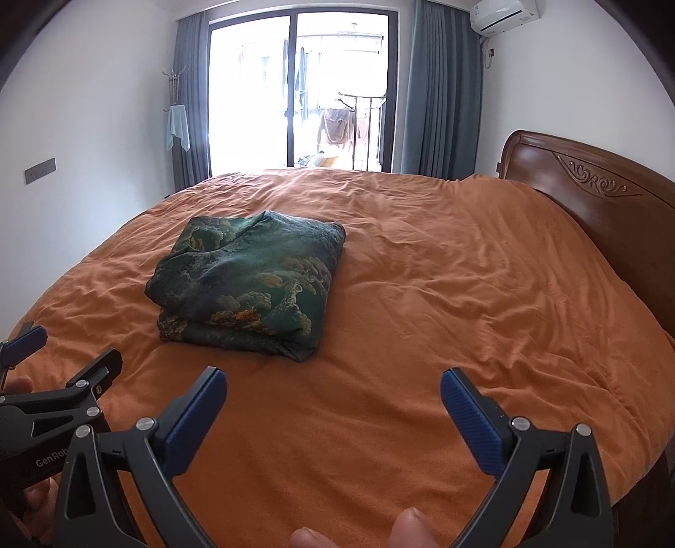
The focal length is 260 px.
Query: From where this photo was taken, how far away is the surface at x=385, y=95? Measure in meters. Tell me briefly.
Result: Maybe 2.07 m.
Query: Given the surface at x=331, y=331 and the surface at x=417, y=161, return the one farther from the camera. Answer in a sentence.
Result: The surface at x=417, y=161 lies farther out.
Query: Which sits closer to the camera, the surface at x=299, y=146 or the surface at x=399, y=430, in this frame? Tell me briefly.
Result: the surface at x=399, y=430
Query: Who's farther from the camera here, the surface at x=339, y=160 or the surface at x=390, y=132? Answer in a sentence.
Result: The surface at x=339, y=160 is farther.
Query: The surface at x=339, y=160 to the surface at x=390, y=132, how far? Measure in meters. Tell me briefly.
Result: Best guess: 0.71 m.
